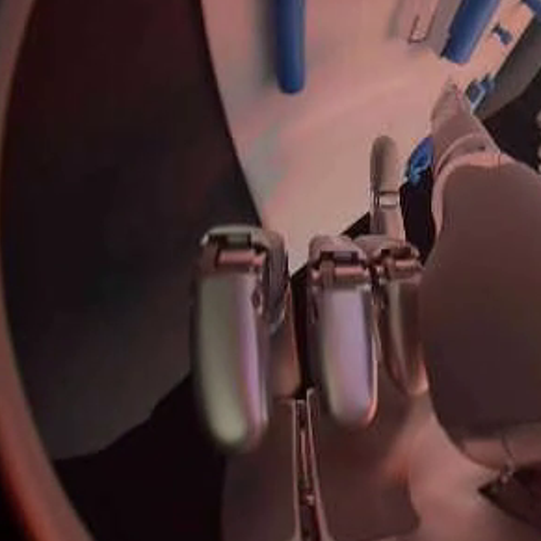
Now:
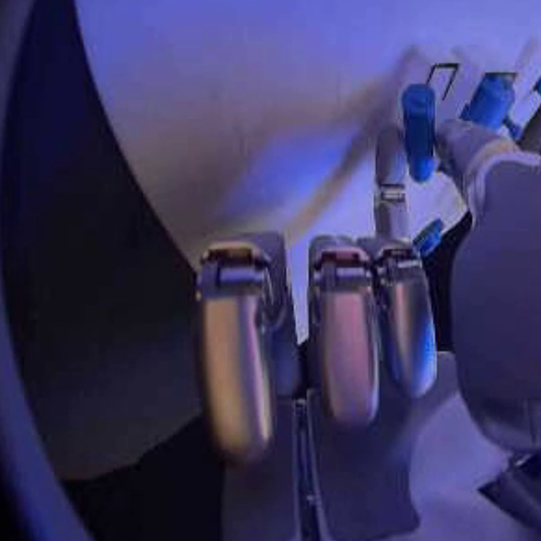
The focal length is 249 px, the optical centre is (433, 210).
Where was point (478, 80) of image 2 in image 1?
out of view
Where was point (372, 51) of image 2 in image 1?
out of view
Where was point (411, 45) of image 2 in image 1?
out of view
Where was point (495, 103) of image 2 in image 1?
out of view
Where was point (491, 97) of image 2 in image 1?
out of view
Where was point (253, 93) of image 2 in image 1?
out of view
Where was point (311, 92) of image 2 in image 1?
out of view
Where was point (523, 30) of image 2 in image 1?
out of view
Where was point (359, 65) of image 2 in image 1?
out of view
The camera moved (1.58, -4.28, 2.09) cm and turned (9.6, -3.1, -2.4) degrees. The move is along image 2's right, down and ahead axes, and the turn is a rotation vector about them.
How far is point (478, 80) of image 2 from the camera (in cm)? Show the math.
Match in image 1: out of view, so can't triangulate
Depth by eye: about 12.7 cm
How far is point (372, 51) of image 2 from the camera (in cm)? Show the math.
Match in image 1: out of view, so can't triangulate
Depth by eye: about 9.2 cm
